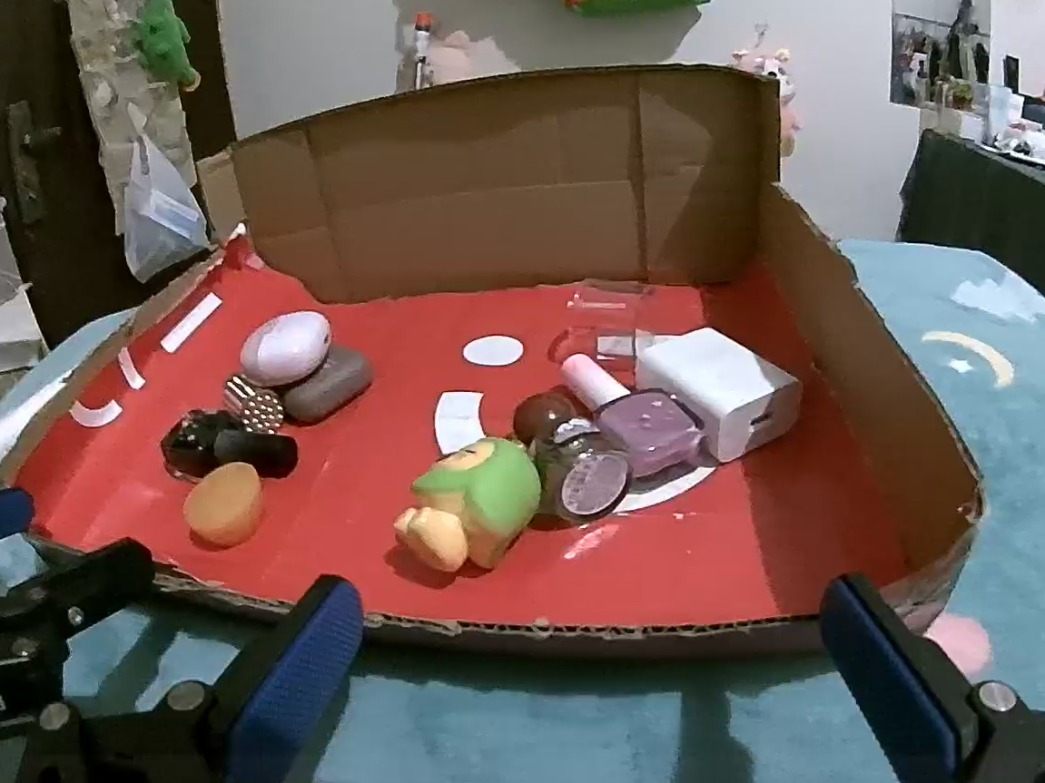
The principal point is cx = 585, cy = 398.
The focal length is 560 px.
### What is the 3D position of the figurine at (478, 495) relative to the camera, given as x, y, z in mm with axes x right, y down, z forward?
(-32, 22, 160)

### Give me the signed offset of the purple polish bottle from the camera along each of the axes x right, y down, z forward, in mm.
(22, 2, 203)

